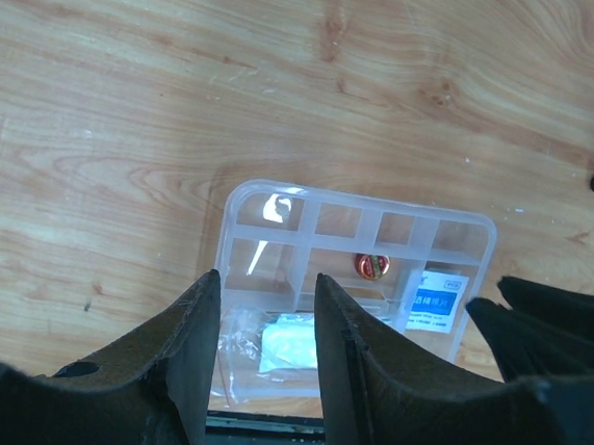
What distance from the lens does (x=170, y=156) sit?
0.911 feet

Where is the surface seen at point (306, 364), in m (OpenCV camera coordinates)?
(0.007, 0.110, 0.346)

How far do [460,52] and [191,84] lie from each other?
0.604ft

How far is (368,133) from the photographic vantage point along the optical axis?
1.027 ft

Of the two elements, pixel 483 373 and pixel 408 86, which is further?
pixel 483 373

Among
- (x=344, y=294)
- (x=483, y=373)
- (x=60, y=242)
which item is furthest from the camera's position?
(x=483, y=373)

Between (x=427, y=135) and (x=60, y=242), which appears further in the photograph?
(x=427, y=135)

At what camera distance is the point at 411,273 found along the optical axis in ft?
1.13

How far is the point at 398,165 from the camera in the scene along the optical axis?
0.33 metres

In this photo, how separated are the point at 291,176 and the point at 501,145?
16.6cm

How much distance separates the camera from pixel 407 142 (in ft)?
1.06

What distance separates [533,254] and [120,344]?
1.263 feet

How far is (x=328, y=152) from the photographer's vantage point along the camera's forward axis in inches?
12.14

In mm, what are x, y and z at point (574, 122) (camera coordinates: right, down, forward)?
(216, -78, 362)

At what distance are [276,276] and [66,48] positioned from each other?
0.639 feet

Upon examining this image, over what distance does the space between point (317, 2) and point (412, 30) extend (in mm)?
68

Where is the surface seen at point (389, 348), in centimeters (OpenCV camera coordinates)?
(1.8, 2.4, 8.6)

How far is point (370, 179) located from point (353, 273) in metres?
0.07

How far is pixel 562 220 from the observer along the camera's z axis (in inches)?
15.33

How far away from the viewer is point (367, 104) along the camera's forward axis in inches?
12.07

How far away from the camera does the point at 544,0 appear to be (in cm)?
32.3

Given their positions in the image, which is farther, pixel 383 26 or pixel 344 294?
pixel 383 26

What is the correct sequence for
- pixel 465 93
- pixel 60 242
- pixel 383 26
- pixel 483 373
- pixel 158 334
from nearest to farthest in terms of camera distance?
pixel 158 334, pixel 60 242, pixel 383 26, pixel 465 93, pixel 483 373
